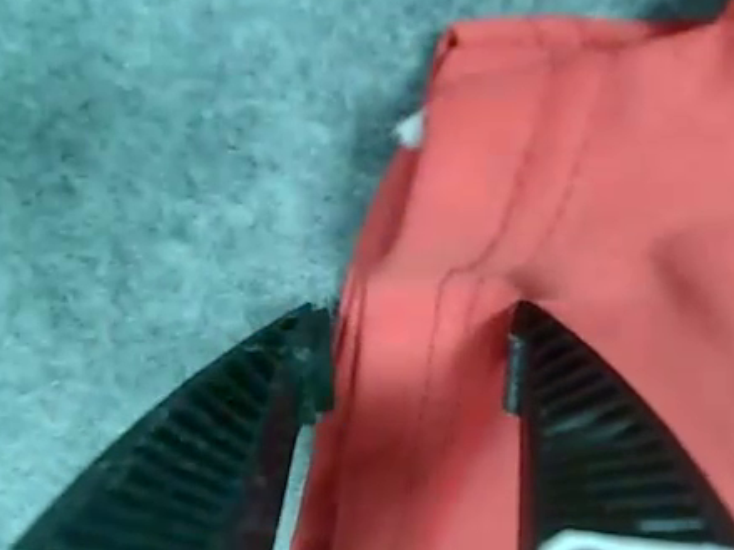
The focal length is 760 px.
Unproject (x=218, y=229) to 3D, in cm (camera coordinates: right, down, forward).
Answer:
(-2.3, -0.7, 11.7)

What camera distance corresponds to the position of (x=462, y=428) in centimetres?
12.9

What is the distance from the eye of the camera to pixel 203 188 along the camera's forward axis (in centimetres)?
11.3

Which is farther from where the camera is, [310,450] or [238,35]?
[310,450]

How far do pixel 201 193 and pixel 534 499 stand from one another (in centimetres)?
6.3

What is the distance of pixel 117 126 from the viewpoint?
0.109 metres

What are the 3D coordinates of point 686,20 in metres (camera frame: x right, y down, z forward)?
(0.040, -0.032, 0.094)

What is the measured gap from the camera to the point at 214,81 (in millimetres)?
104

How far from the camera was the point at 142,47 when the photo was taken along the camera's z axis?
0.335 ft

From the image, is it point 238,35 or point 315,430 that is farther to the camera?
point 315,430

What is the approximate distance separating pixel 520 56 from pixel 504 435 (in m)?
0.064

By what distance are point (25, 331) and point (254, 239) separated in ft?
0.151

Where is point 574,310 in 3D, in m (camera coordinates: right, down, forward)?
(0.032, 0.005, 0.118)

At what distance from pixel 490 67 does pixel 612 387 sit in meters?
0.046

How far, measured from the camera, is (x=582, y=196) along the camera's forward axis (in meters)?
0.109

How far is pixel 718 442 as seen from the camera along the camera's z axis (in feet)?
0.408

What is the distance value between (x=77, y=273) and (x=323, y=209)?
1.69 inches

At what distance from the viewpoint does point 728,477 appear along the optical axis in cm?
12.7

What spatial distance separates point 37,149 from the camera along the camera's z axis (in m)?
0.112

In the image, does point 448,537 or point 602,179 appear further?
point 448,537

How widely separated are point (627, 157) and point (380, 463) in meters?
0.065
